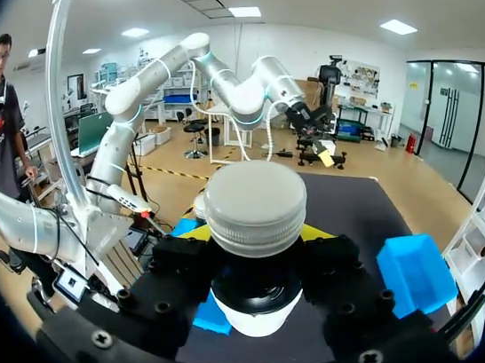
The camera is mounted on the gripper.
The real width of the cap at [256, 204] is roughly 4.4 centimetres.
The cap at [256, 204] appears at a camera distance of 7.3 centimetres.
